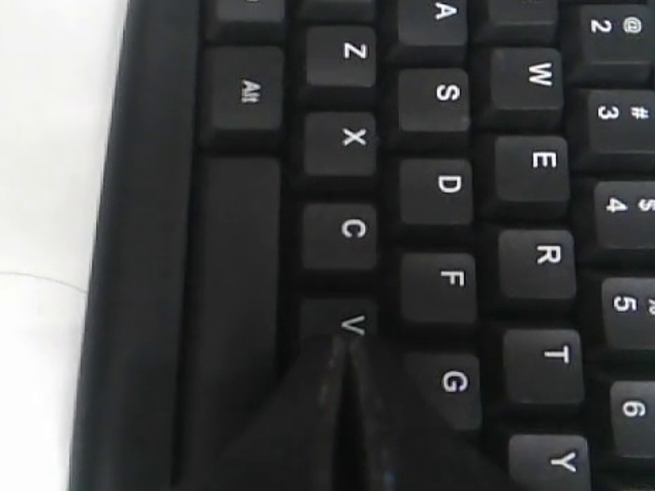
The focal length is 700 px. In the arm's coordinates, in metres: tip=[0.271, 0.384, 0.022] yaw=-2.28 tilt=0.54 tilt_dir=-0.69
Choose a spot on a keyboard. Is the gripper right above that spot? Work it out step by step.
Keyboard: pixel (451, 187)
Going straight down, the gripper lands at: (344, 422)
Gap right in the picture ≈ 0.020 m
Gap up in the picture ≈ 0.044 m
Picture right, in the arm's axes = (cos(yaw), sin(yaw)) = (cos(-2.28), sin(-2.28)) = (-0.651, -0.759)
Picture up, in the arm's axes = (-sin(yaw), cos(yaw)) = (0.759, -0.651)
Move = gap right × picture right + gap up × picture up = 0.020 × (-0.651, -0.759) + 0.044 × (0.759, -0.651) = (0.020, -0.044) m
Target = tip + move = (0.271, 0.384) + (0.020, -0.044) = (0.291, 0.340) m
Distance to move = √(0.020² + (-0.044)²) = 0.048 m
Lined up (within 0.02 m)? 0.048 ≥ 0.02, so no
